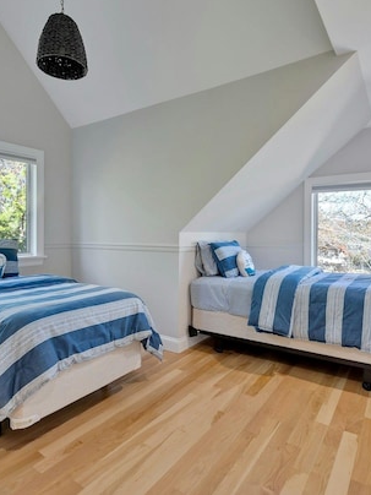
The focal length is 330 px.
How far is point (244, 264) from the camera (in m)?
3.398
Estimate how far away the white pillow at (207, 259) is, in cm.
333.4
